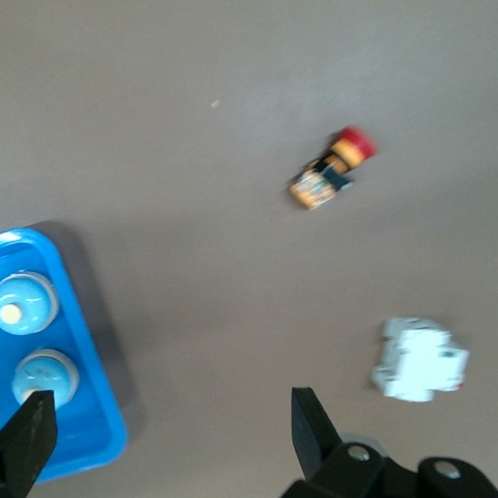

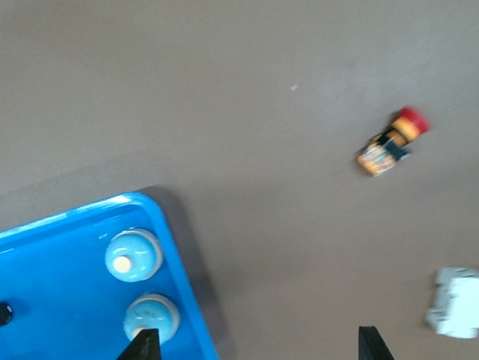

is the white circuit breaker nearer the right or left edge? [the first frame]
right

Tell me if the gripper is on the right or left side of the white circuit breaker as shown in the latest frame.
left

